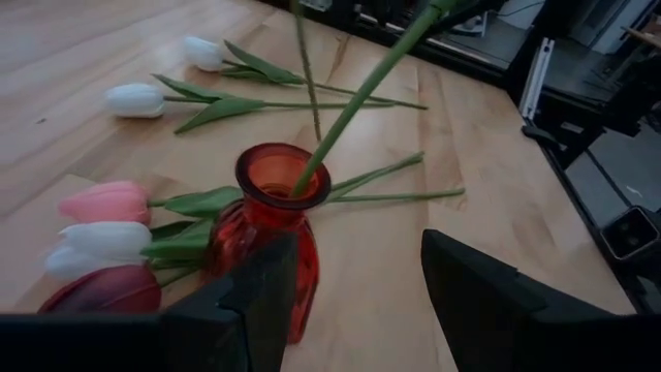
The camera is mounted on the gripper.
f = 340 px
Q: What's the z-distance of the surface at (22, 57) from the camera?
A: About 31 centimeters.
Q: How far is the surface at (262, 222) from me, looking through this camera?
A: About 13 centimeters.
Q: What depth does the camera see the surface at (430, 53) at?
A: About 65 centimeters.
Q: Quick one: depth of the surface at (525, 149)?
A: About 48 centimeters.
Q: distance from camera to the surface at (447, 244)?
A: About 9 centimeters.
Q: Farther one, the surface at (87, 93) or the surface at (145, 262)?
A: The surface at (87, 93).
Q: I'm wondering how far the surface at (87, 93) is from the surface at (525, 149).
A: About 54 centimeters.
